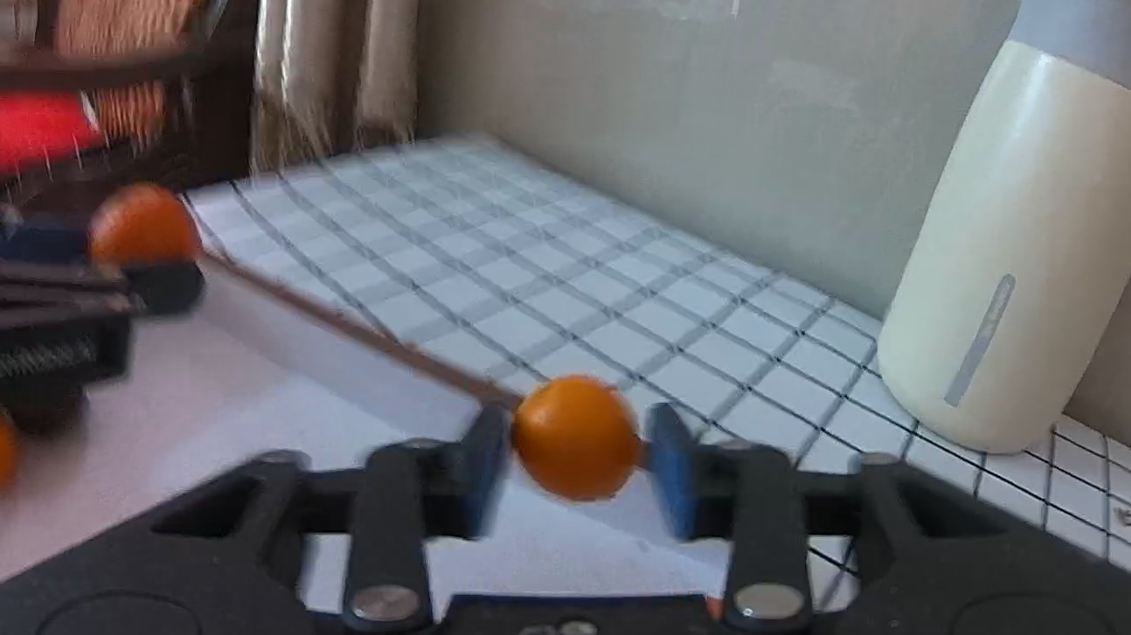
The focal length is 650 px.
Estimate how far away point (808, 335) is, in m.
0.41
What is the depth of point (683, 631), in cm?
5.4
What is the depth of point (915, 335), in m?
0.34
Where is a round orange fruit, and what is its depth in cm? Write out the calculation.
Position in the image: (573, 431)
Edges: (532, 393), (623, 484)
Size in the image = √((623 − 532)² + (484 − 393)²) = 129 px
True size ≈ 3.0 cm
Distance = focal length × true size ÷ size in the image = 650 × 3.0 ÷ 129 = 15.1 cm
